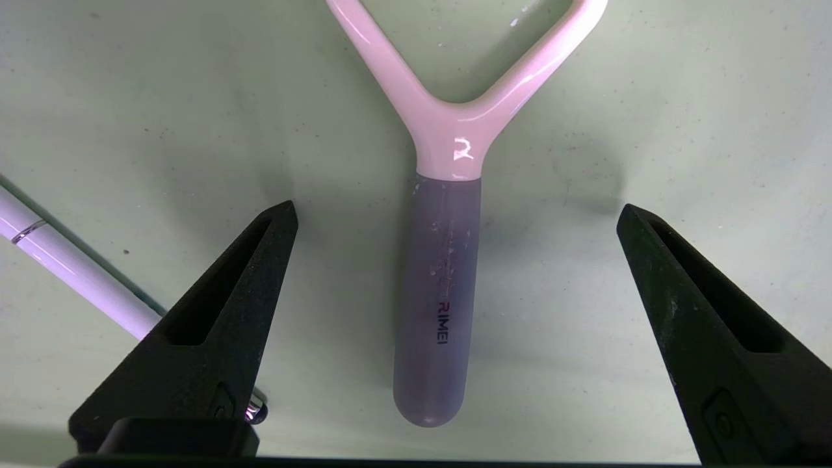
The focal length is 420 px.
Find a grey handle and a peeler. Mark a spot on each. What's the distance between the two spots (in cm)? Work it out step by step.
Grey handle: at (443, 239), depth ≈ 12.6 cm
Peeler: at (455, 129), depth ≈ 11.6 cm
Gap in the image plane ≈ 3.1 cm
Depth gap = 12.6 - 11.6 = 1.0 cm
Distance = √(gap in the image plane² + depth gap²) = √(3.1² + 1.0²) = 3.3 cm
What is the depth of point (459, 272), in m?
0.131
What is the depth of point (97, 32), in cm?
10.8
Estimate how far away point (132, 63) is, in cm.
11.1
